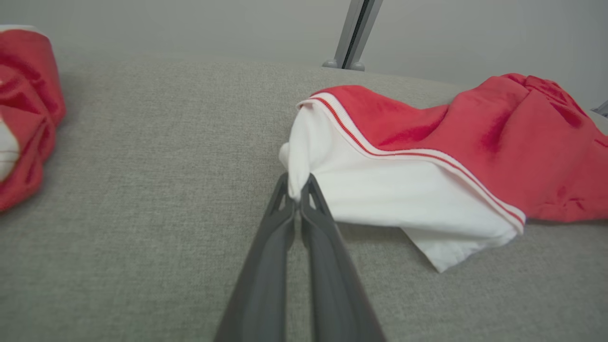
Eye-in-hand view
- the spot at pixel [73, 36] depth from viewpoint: 46.5 centimetres
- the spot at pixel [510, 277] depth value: 13.7 centimetres
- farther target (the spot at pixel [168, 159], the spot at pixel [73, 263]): the spot at pixel [168, 159]
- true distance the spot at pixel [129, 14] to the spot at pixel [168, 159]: 50.3 centimetres
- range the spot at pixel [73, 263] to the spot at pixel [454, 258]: 19.8 centimetres
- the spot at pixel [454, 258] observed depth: 13.2 centimetres
